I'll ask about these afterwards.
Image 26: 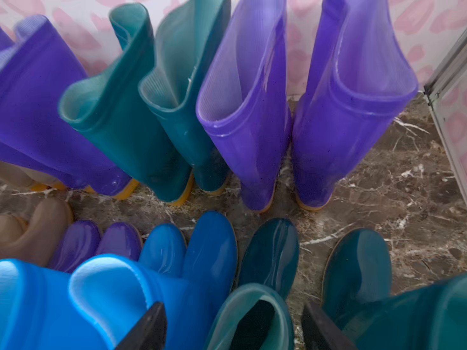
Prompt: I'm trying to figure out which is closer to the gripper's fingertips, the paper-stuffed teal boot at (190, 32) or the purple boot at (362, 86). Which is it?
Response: the purple boot

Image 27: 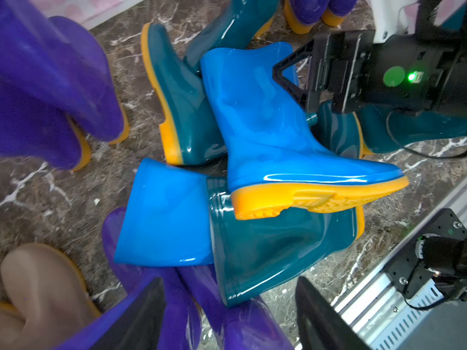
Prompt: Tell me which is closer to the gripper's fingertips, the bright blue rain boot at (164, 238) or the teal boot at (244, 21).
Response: the bright blue rain boot

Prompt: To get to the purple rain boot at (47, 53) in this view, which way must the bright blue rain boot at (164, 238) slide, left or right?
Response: left

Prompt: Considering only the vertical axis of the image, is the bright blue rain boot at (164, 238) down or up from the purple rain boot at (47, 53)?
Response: down

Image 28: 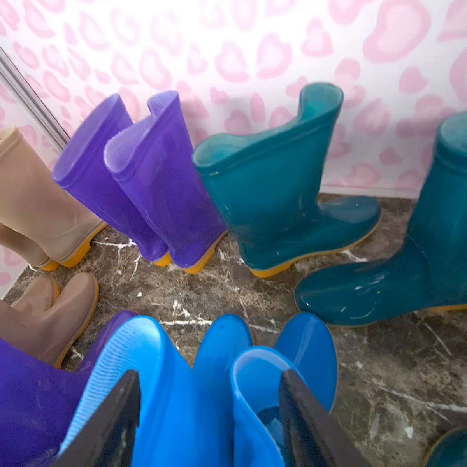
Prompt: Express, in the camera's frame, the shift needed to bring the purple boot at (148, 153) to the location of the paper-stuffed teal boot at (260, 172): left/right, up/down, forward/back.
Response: right: 0.129 metres, then down: 0.034 metres, then back: 0.052 metres

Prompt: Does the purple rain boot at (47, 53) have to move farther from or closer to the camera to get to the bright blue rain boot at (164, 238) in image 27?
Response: farther

